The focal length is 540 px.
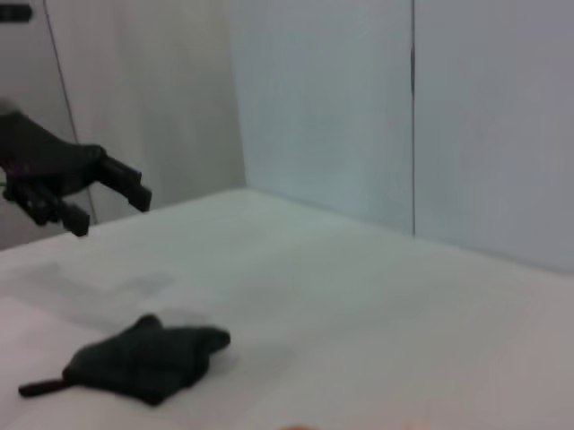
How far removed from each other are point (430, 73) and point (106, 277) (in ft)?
1.43

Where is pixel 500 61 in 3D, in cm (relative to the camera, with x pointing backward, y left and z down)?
(-54.4, -20.6, -15.4)

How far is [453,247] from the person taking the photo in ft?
2.11

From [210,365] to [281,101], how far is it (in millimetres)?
490

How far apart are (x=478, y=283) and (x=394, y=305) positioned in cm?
9.8

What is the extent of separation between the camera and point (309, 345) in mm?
465

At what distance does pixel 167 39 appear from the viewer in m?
1.41

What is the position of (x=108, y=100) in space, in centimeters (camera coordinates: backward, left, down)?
(-178.9, 60.3, -38.0)

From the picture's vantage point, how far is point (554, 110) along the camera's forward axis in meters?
0.52

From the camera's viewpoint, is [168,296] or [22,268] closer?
[168,296]

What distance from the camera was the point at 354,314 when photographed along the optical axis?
1.669 ft

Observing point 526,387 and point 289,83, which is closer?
point 526,387

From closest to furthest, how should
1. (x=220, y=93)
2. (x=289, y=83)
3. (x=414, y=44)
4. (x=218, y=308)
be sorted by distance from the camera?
(x=218, y=308), (x=414, y=44), (x=289, y=83), (x=220, y=93)

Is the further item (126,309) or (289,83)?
(289,83)

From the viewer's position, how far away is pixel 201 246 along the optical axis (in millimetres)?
704

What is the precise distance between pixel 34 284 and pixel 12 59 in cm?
157.6

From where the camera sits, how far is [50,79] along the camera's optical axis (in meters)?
2.01

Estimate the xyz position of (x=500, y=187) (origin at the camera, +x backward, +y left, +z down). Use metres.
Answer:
(-0.579, -0.221, -0.031)

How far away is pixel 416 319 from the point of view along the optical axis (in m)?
0.49

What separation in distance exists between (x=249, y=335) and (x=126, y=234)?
35.5 centimetres

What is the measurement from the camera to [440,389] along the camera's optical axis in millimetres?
399

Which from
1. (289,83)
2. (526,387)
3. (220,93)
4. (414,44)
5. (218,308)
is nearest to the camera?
(526,387)

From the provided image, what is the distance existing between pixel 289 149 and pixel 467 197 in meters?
0.32
